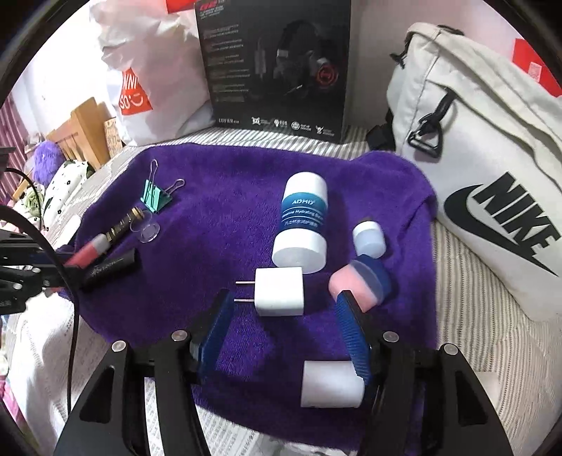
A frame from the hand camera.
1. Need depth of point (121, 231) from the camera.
0.179 meters
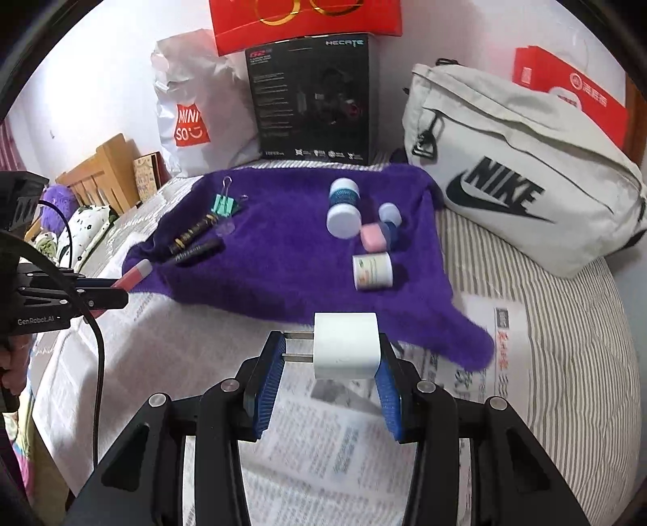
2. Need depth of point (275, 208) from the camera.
0.317 meters
